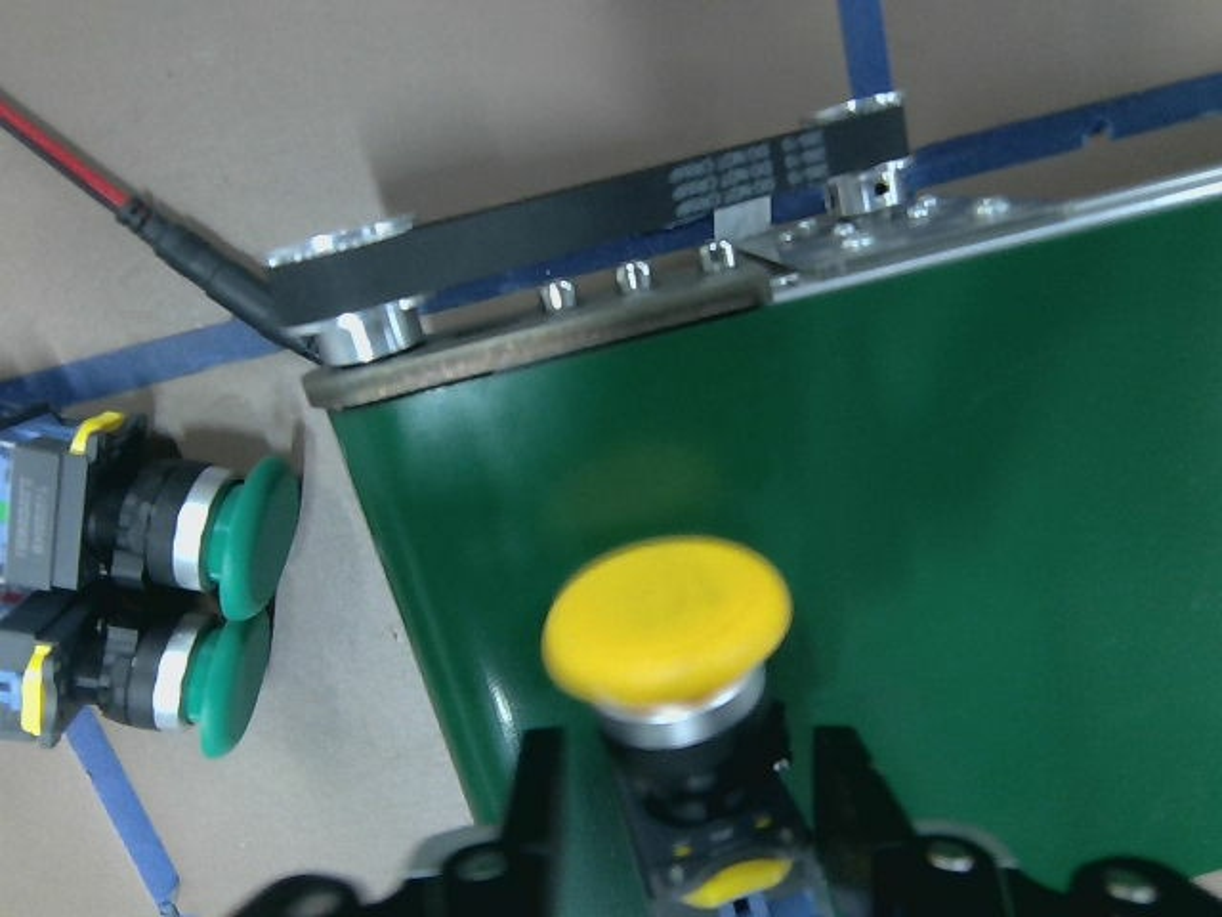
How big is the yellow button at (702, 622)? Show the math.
Actual size ≈ 4.1 cm
Edge pixels: (547, 622), (789, 622)
Size in pixels = 789 - 547 = 242 px
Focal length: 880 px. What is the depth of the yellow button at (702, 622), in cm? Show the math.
Depth = focal length · actual size / size in pixels = 880 · 4.1 / 242 = 14.9 cm
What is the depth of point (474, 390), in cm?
14.9
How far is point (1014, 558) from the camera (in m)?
0.171
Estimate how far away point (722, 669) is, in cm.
14.1
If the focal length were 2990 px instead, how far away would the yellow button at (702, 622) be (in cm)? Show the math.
Depth = focal length · actual size / size in pixels = 2990 · 4.1 / 242 = 50.7 cm
